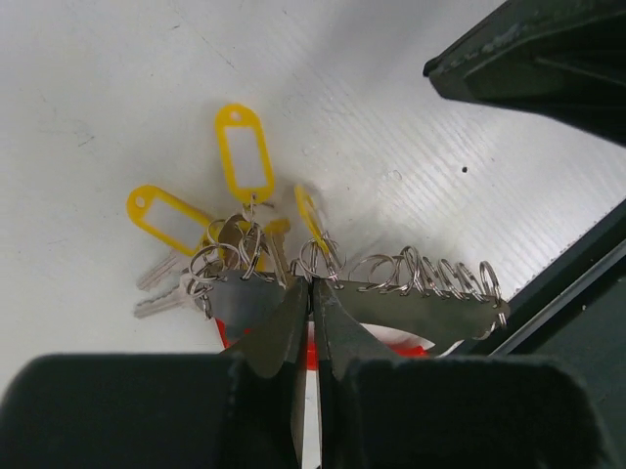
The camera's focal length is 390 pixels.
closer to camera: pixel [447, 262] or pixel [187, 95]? pixel [187, 95]
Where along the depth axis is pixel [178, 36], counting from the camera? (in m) approx. 0.168 meters
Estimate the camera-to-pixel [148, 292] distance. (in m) approx. 0.206 meters
